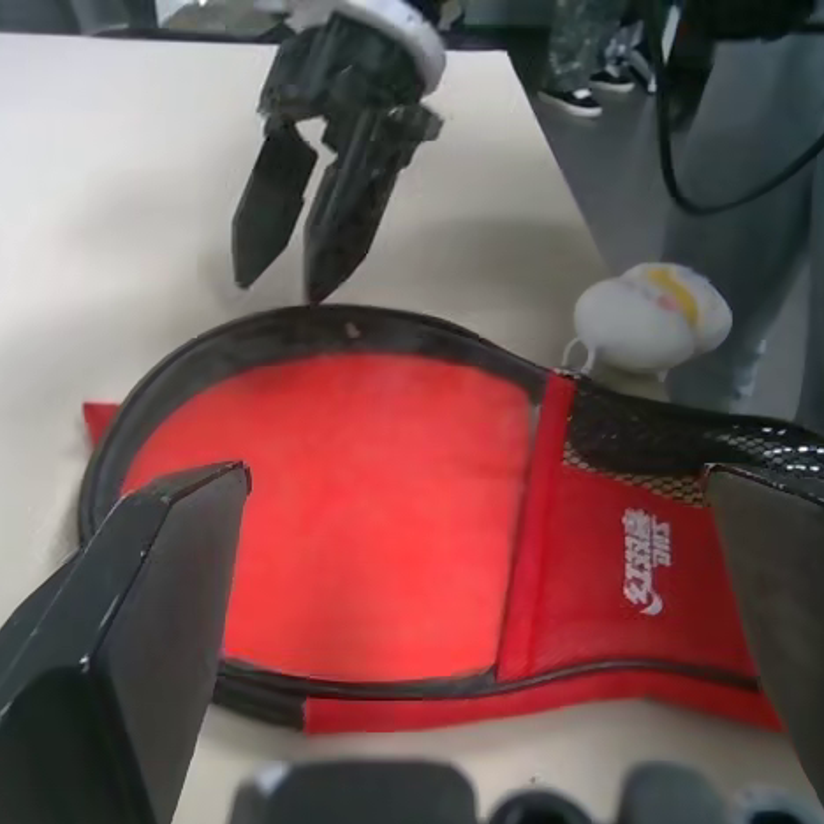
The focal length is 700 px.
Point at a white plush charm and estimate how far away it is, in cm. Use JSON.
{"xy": [643, 321], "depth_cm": 29.9}
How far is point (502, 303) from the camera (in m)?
0.351
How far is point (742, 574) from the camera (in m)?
0.092
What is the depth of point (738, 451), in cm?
25.6
